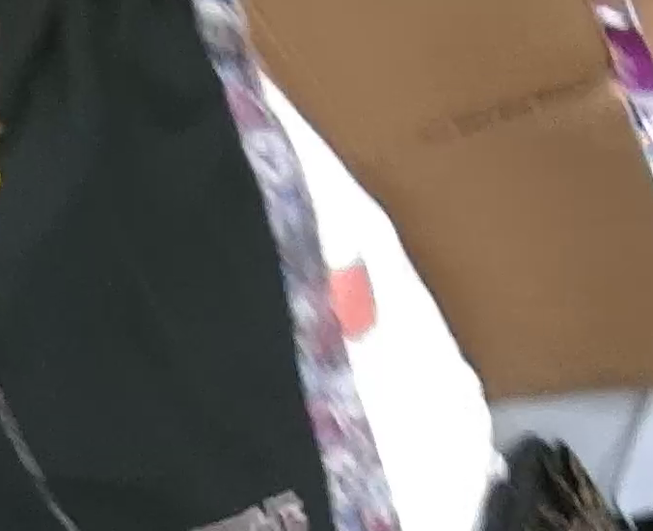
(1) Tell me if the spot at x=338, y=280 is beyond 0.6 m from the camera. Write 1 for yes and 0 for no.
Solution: 0
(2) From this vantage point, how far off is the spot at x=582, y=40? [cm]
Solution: 38.5
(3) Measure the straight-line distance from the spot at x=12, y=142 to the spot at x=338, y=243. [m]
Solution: 0.213
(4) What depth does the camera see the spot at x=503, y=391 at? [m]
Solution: 0.520
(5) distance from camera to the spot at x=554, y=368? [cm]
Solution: 49.1
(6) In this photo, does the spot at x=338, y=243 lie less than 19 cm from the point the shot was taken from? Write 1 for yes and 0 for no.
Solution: 0
